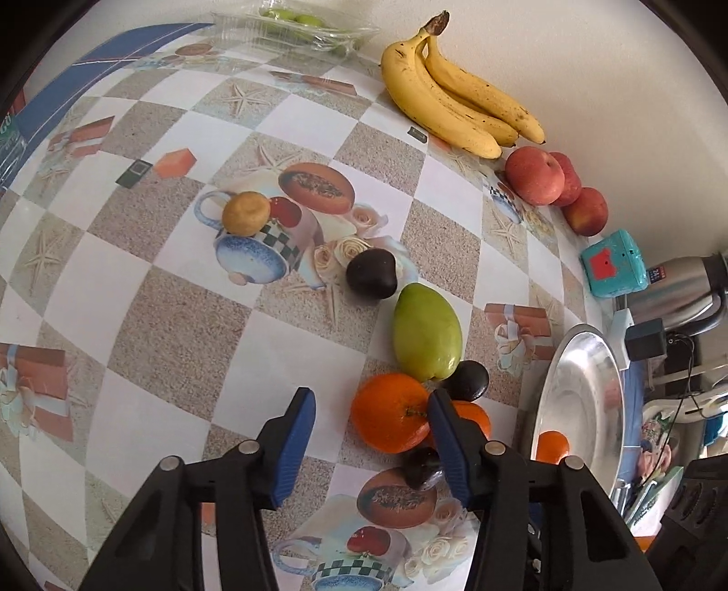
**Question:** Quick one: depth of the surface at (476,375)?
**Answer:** Roughly 154 millimetres.

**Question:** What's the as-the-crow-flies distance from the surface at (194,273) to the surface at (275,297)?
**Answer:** Roughly 49 millimetres.

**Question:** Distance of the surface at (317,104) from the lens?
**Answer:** Roughly 189 millimetres.

